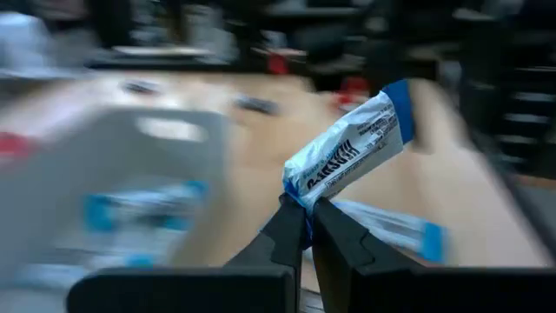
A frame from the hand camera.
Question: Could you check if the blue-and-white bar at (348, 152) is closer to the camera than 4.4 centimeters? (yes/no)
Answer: No

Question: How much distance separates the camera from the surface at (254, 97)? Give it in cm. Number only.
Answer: 47.3

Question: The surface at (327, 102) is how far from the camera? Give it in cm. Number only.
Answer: 45.0

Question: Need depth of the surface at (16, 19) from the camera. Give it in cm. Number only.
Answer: 299.8

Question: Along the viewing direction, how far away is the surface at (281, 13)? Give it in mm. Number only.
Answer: 788

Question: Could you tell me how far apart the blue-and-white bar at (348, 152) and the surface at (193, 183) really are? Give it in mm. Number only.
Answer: 200

